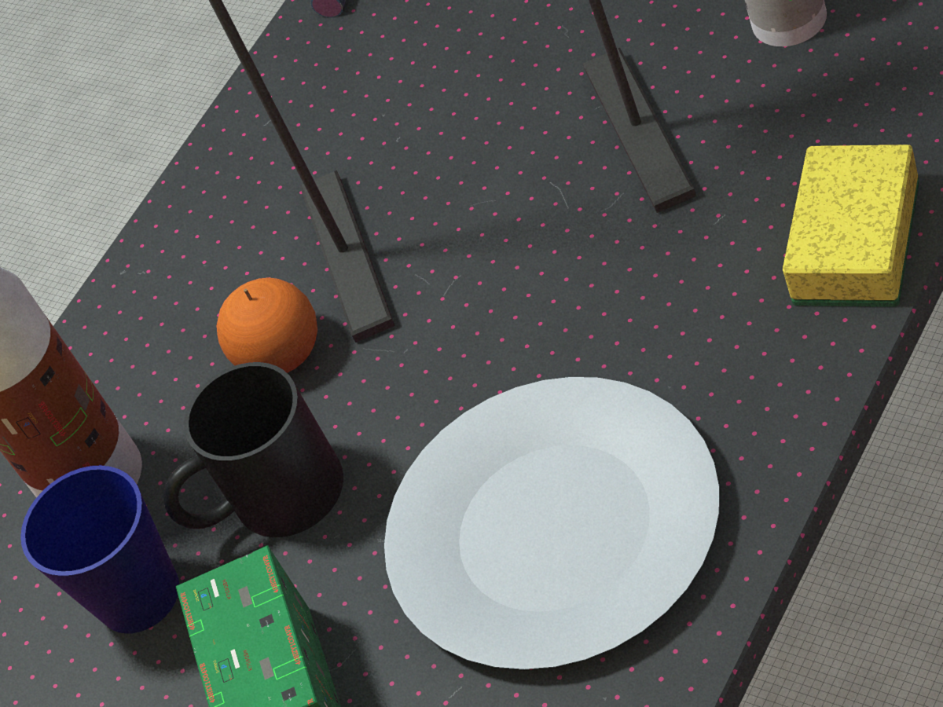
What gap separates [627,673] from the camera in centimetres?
135.3

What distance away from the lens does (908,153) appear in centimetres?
148.7

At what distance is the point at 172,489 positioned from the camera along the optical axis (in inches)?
56.98

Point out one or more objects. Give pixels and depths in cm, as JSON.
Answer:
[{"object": "plate", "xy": [552, 522], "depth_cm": 143.1}, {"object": "cup", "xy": [89, 534], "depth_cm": 148.3}]

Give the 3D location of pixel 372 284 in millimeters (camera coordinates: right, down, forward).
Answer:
(-70, -48, 1590)

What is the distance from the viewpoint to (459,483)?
4.807 feet

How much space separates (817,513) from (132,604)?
43.9 centimetres

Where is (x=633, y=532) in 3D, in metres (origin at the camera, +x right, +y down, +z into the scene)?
(0.101, 0.112, 1.408)

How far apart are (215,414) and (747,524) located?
14.05 inches

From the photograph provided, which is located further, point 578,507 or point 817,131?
point 817,131

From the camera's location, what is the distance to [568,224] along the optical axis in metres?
1.587

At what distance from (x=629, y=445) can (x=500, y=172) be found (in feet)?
0.925

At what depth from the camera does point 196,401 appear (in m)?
1.465

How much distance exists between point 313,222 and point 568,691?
45.0cm

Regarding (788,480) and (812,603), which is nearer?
(788,480)

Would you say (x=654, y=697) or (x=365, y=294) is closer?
(x=654, y=697)

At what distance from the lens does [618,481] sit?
56.52 inches

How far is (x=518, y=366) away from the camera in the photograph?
4.993 ft
